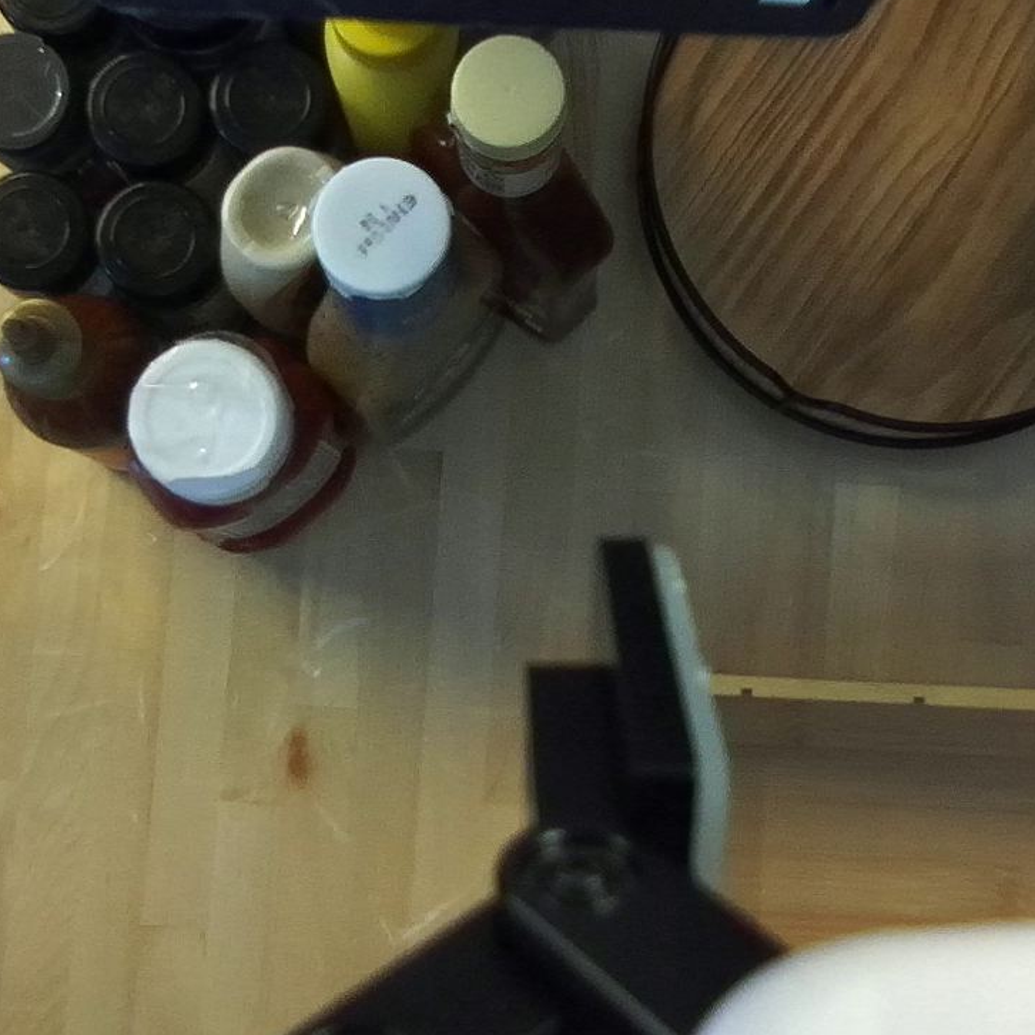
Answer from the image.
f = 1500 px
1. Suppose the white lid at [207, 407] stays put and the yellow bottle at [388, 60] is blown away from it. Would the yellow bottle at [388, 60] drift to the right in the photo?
yes
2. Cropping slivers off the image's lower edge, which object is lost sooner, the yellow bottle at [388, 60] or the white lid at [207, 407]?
the white lid
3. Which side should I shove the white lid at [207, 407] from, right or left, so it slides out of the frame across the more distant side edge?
left
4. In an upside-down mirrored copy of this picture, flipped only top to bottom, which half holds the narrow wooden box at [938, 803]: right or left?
right
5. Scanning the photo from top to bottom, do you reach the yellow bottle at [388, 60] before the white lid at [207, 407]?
yes
